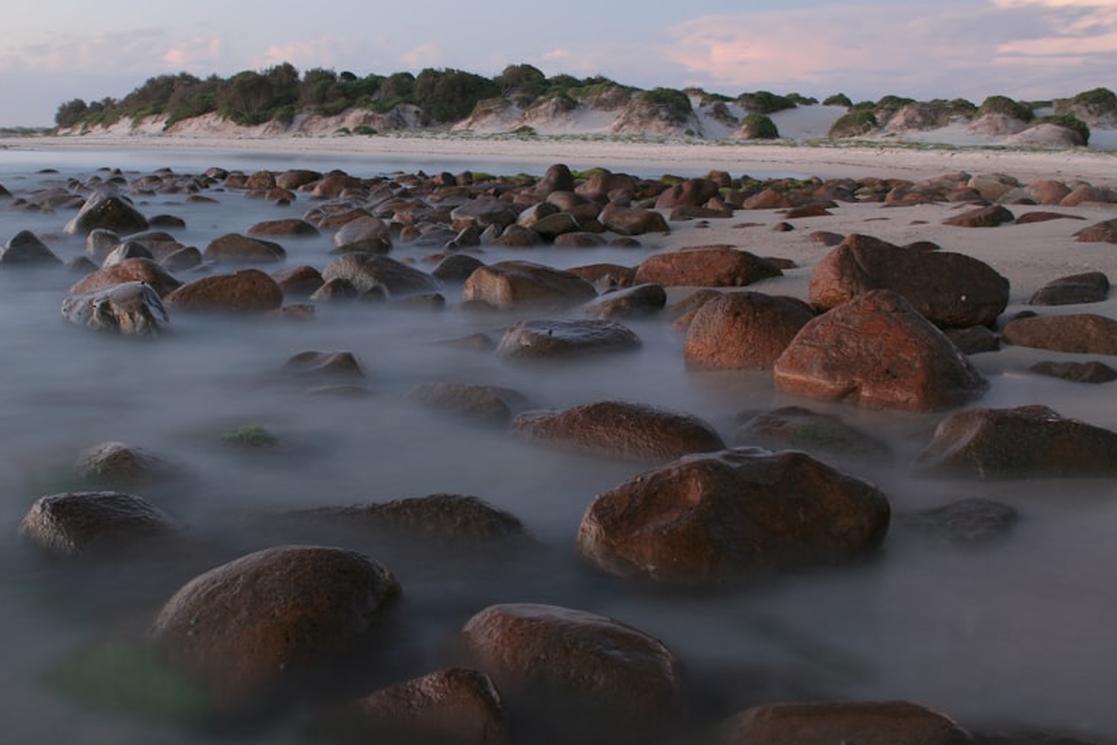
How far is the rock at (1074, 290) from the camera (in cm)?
473.0
